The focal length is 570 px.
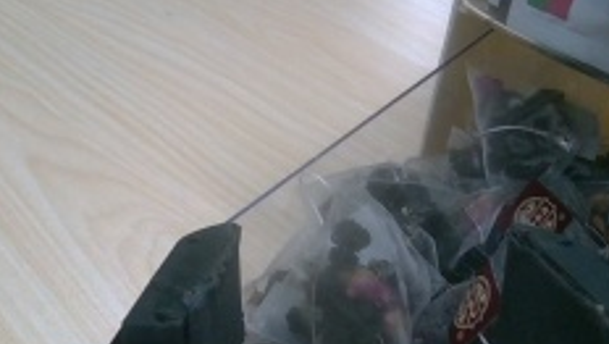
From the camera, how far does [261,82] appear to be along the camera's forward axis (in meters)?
0.352

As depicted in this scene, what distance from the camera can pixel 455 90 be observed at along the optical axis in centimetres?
20.9

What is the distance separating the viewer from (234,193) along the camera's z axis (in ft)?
0.897

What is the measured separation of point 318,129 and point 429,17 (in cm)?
17.9

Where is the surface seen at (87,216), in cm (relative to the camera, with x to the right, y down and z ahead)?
(-9.6, 2.0, 25.5)

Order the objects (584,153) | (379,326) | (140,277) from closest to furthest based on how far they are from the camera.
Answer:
(379,326)
(584,153)
(140,277)

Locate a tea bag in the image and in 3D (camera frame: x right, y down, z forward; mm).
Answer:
(360, 305), at (16, 37, 153)

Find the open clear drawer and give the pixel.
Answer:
[342,193]

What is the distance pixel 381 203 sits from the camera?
185 mm

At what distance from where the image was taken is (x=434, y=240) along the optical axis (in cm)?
17.6

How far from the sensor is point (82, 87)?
0.334 metres

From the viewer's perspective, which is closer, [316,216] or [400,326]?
[400,326]

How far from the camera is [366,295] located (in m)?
0.154

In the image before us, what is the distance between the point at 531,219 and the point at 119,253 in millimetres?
162

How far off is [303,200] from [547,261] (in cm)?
10.0

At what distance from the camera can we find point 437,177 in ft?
0.629

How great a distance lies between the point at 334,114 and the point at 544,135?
0.505ft

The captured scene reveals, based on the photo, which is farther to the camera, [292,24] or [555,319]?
[292,24]

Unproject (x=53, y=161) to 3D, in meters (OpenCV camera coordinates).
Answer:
(-0.122, -0.005, 0.282)
